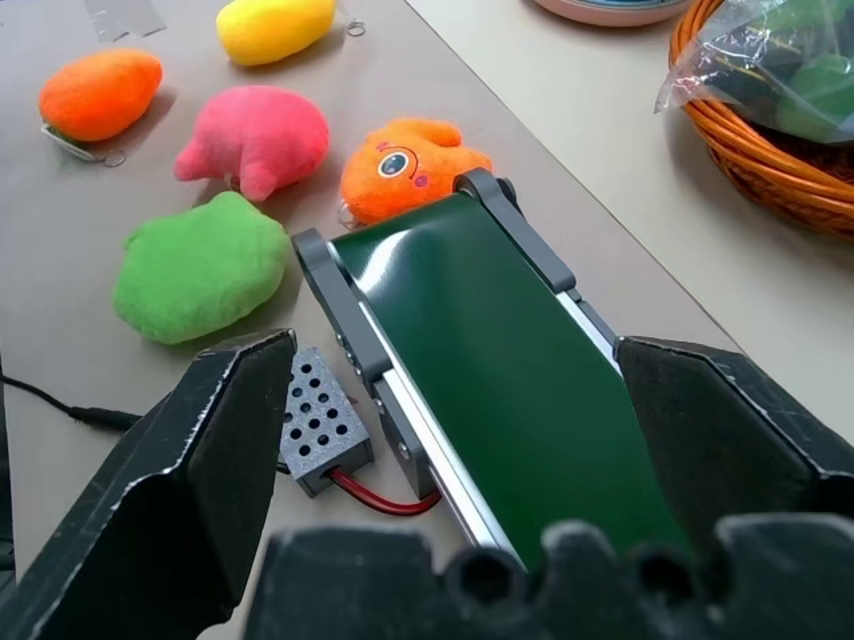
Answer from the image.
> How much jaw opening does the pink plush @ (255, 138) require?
8.8 cm
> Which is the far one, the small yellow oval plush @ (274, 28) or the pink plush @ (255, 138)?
the small yellow oval plush
